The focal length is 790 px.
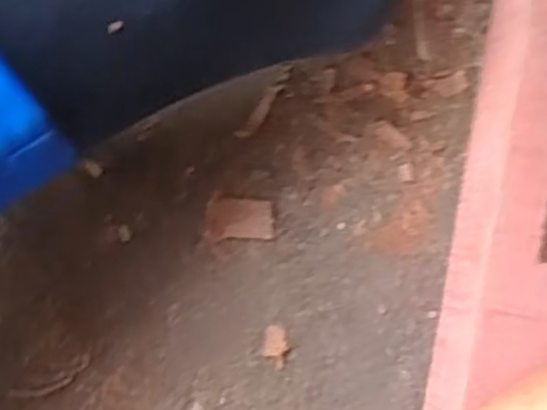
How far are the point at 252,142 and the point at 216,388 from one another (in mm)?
127

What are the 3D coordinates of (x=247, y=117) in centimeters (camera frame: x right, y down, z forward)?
(-1.3, -4.5, 41.5)

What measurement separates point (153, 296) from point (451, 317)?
15.0 centimetres

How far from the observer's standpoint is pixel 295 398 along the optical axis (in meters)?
0.40

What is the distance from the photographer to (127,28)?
0.994ft

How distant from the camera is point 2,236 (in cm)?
39.3

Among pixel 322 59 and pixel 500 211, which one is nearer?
pixel 500 211

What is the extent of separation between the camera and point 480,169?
15.51 inches

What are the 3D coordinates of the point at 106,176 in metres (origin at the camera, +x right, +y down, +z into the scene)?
(-0.085, -0.014, 0.409)

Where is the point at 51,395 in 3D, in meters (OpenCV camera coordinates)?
(-0.107, 0.092, 0.390)

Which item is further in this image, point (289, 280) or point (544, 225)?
point (289, 280)

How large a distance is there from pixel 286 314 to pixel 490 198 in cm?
11.8

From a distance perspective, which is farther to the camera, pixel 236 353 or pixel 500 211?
pixel 236 353

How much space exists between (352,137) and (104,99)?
0.16 metres

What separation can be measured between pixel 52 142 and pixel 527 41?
0.22 meters

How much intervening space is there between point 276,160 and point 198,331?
9.6 centimetres

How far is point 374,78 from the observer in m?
0.42

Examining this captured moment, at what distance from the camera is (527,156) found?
1.206ft

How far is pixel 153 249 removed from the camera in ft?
1.33

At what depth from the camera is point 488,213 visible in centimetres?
37.3

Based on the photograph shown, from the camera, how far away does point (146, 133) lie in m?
0.41
